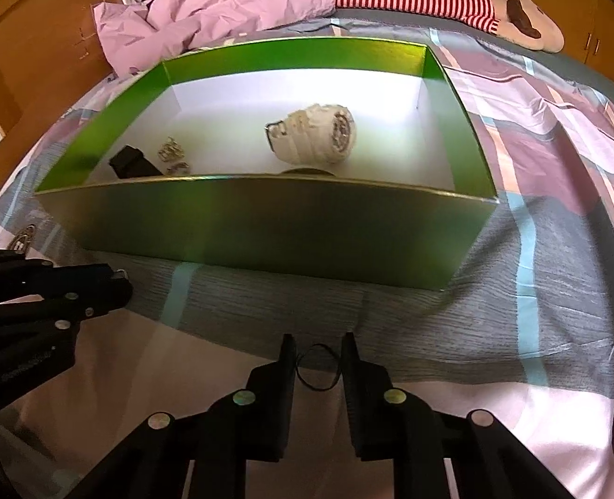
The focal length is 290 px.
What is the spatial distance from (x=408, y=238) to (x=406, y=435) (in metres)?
0.077

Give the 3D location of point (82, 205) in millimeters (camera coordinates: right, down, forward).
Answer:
(-135, -29, 132)

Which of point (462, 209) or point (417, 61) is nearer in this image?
point (462, 209)

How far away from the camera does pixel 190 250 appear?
0.511ft

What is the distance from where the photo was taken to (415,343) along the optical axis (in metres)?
0.130

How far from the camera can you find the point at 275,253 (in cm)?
14.2

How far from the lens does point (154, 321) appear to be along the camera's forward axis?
0.494ft

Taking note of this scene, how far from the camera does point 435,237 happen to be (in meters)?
0.109

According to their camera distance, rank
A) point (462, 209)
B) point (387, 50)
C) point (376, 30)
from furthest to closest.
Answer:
point (376, 30)
point (387, 50)
point (462, 209)

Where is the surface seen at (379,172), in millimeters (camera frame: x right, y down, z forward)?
(52, -56, 198)

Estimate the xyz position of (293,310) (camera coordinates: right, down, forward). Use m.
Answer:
(-0.007, 0.032, 0.147)

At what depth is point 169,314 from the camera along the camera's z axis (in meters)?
0.152

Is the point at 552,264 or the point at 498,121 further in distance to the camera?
the point at 498,121

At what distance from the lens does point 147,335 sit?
0.146m

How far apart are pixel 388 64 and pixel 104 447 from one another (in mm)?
361

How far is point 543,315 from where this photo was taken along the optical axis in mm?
123

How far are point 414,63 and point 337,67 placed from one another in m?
0.072

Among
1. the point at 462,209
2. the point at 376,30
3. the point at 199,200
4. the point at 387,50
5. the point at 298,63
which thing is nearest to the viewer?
the point at 462,209

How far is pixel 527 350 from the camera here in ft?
0.376

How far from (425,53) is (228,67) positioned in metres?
0.189

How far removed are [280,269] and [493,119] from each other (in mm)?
277

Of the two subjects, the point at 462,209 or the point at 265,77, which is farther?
the point at 265,77

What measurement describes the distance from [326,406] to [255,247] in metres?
0.084
